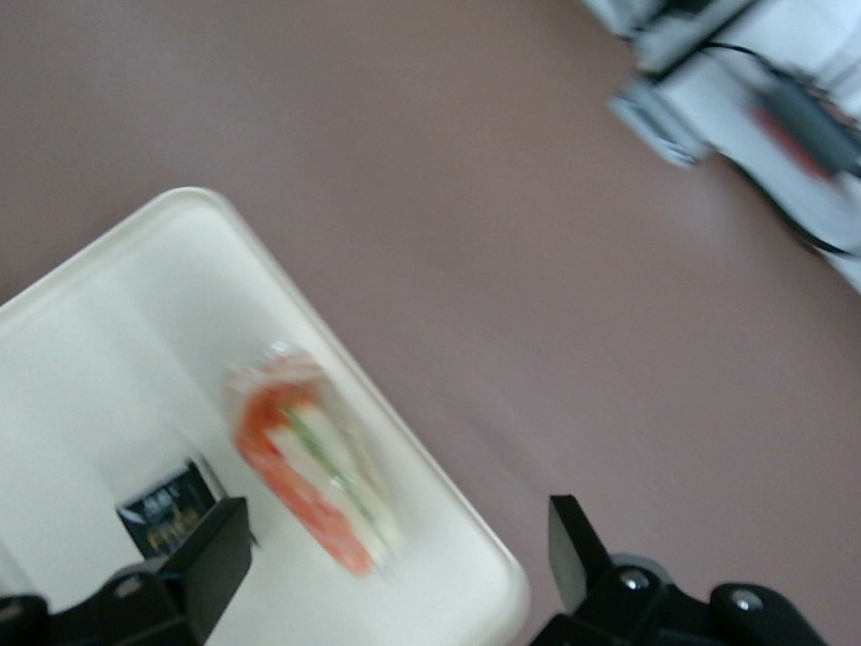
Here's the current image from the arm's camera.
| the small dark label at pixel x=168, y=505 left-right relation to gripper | Left. |
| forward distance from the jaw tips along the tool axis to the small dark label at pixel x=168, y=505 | 15.0 centimetres. |
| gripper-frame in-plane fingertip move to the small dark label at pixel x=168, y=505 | Left 15.5 centimetres, down 7.8 centimetres. |
